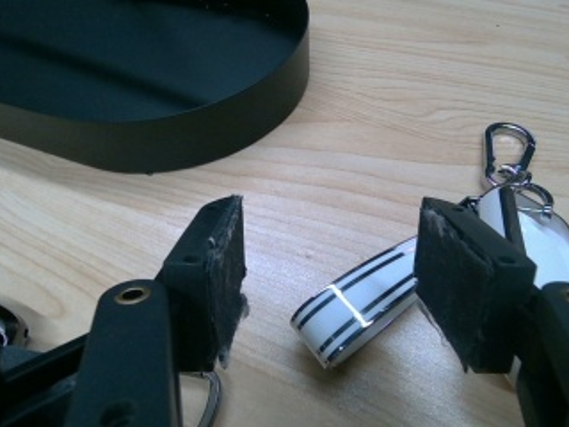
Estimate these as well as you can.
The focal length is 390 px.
Next, the distance between the white key fob at pixel x=368, y=303 and the silver snap clip at pixel x=511, y=146. Measure in meters. Tell me briefly. Answer: 0.115 meters
How far from the camera would you say the white key fob at pixel x=368, y=303 is in meters? Tell me briefly. Answer: Estimated at 0.111 meters.
Work out how far the surface at x=388, y=63 is from the camera's viewpoint. Measure in meters. Tell me briefly. Answer: Around 0.217 meters.
Find the distance between the silver snap clip at pixel x=511, y=146 and the camera. Measure in meters. Tell me briefly. Answer: 0.172 meters from the camera.
How far would I have to move to get from the surface at x=256, y=335 to the surface at x=461, y=326 in a straight line in meters? Tell me briefly. Answer: Around 0.072 meters, point to point.
Identify whichever of the surface at x=256, y=335 and the surface at x=461, y=326 lies farther from the camera. Answer in a sentence. Answer: The surface at x=256, y=335 is further away.
Compare the surface at x=248, y=335 with the surface at x=130, y=143: which one is closer to the camera? Answer in a sentence. Answer: The nearer one is the surface at x=248, y=335.
